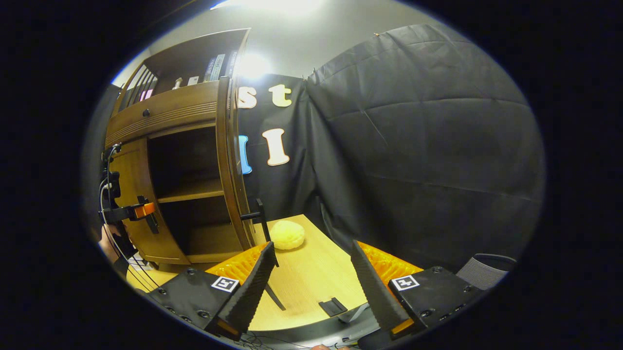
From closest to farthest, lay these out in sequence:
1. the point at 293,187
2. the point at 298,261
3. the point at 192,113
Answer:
1. the point at 192,113
2. the point at 298,261
3. the point at 293,187

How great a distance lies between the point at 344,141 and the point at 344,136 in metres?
0.037

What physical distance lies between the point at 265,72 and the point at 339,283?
1576mm

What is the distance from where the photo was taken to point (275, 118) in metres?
1.018

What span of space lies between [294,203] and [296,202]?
0.64 inches

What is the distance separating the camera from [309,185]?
116.3 centimetres

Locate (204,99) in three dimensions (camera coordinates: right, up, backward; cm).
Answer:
(-29.8, 24.8, -29.9)

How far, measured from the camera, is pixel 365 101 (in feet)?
2.479

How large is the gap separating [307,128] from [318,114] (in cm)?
15.5

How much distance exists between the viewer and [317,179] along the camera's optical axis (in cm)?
117.9

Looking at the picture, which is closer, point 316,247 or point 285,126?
point 316,247

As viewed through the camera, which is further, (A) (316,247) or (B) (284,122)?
(B) (284,122)

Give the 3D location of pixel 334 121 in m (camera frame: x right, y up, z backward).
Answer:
(0.153, 0.449, -1.005)

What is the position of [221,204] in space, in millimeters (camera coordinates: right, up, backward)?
(-488, -155, -721)

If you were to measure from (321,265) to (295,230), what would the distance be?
19.4 cm

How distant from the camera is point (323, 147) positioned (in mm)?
1137

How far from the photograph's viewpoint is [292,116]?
3.641 ft

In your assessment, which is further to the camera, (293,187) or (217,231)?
(293,187)

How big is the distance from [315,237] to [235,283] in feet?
2.182

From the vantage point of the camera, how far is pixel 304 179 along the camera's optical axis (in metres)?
1.140

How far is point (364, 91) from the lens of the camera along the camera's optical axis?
0.733 metres

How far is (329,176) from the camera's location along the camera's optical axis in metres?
1.116

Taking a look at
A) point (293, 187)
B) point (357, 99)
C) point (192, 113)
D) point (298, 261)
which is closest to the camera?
point (192, 113)
